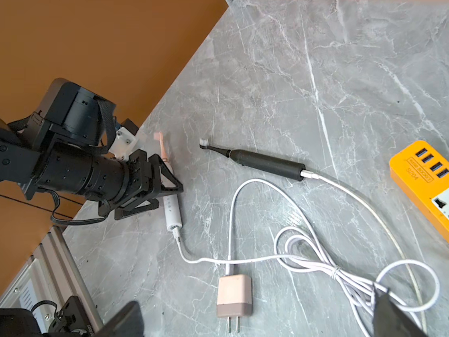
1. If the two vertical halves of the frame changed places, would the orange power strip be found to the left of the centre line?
yes
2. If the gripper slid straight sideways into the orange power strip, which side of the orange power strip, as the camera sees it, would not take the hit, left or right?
right
